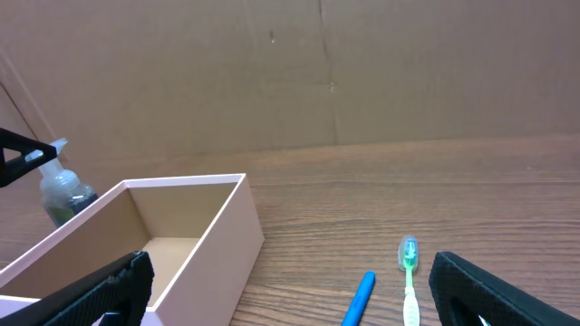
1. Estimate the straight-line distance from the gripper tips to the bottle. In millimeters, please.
~418 mm.
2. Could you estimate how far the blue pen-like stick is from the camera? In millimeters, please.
~266 mm.
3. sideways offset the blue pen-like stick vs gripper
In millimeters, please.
63 mm to the right.
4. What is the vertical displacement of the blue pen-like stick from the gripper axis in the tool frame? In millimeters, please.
163 mm down.
